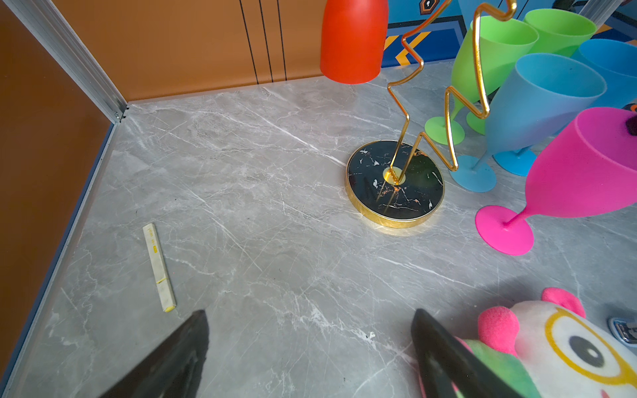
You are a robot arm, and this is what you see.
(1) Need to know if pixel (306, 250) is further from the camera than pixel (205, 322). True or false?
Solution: true
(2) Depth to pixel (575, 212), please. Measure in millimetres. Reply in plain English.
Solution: Looks like 223 millimetres.
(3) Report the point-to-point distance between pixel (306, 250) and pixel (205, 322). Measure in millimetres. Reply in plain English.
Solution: About 235 millimetres.
